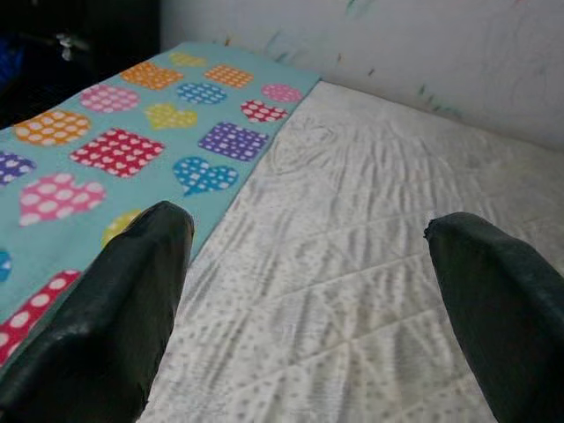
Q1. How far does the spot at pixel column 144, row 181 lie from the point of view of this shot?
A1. 664 mm.

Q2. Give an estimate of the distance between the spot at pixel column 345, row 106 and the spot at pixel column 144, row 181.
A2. 699 mm.

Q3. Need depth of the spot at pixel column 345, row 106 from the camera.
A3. 1122 mm.

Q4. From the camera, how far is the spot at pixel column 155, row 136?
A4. 787 mm.

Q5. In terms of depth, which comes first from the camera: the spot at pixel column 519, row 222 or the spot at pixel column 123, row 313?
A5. The spot at pixel column 123, row 313.

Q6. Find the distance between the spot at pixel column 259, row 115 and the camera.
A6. 953 mm.

